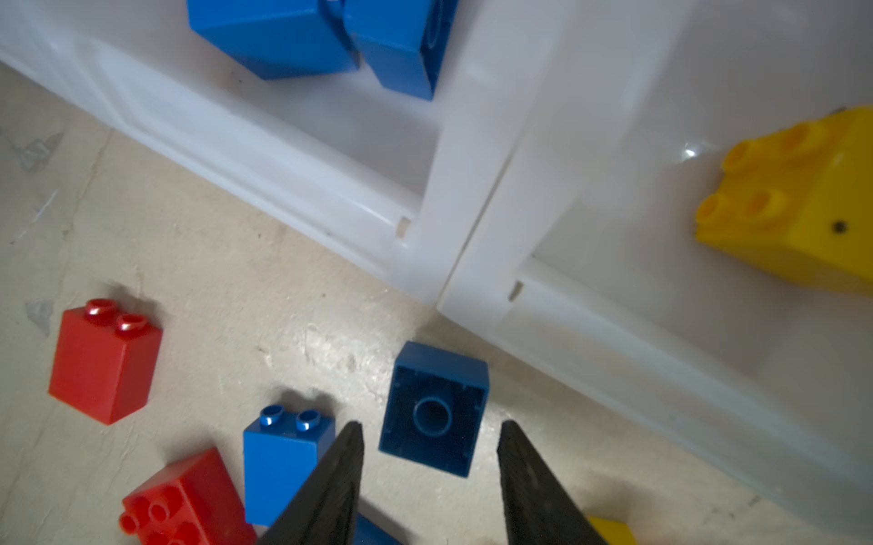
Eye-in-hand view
Is the blue brick at <283, 451> close enough for the gripper's fingertips, given they can travel 150 millimetres at most?
Answer:
yes
Looking at this image, is the blue lego at <438, 396> placed to the right or the left of the blue brick at <283, 451>?
Answer:
right
Should the robot shift its gripper right or left to make more space between the gripper and the yellow lego at <786, 216>?
Answer:
left
To be placed on the blue lego at <438, 396>, does the yellow lego at <786, 216> have to go down or up in the frame?
Answer:
down
Depth relative to the camera, the blue brick at <283, 451> vs the yellow lego at <786, 216>: closer or farther?
Answer:
farther
